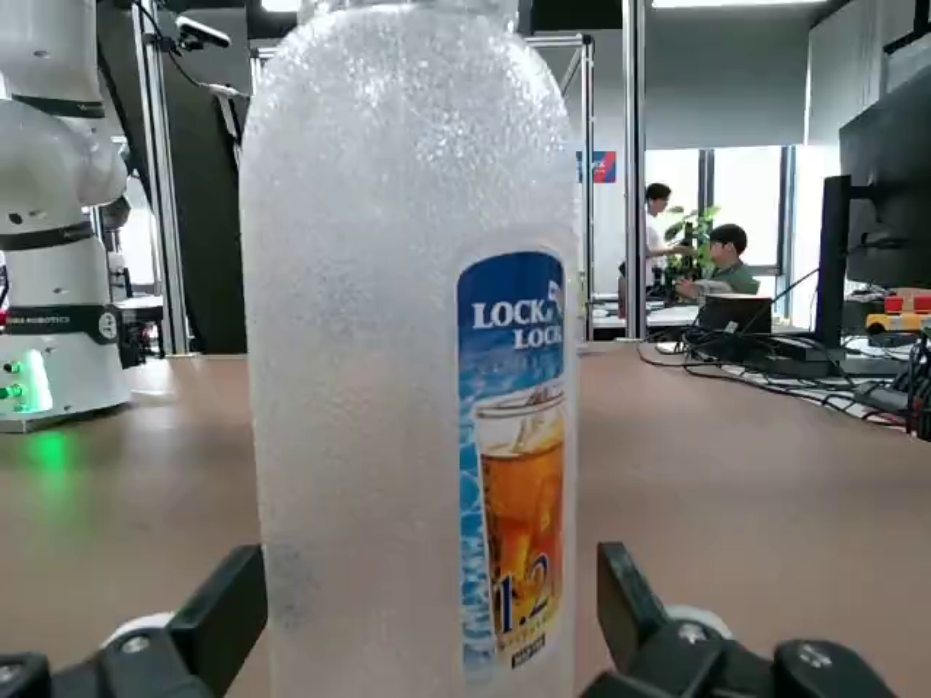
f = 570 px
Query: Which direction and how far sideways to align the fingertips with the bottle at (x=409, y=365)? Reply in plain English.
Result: Laterally, the bottle at (x=409, y=365) lies away from the gripper tips by 3 mm left.
